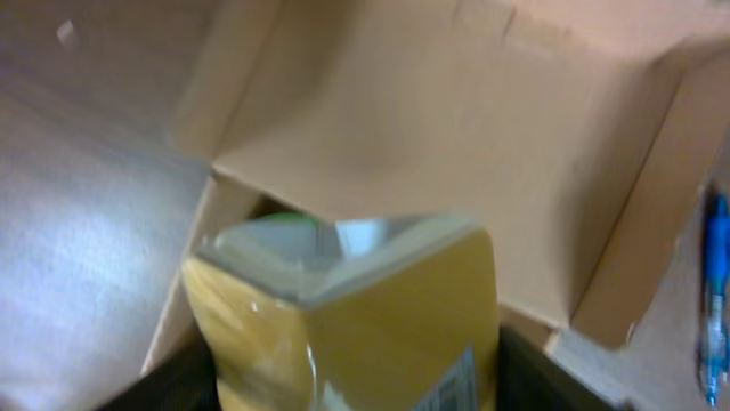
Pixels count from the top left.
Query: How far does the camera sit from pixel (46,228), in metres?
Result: Approximately 0.336 metres.
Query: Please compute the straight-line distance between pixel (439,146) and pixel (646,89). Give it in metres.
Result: Approximately 0.100 metres.
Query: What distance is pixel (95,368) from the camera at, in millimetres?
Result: Approximately 344 millimetres.
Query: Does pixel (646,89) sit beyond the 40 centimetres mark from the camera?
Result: No.
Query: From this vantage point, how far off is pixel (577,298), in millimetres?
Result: Approximately 171 millimetres.
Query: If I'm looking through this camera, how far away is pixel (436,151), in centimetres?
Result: Approximately 18.1 centimetres.
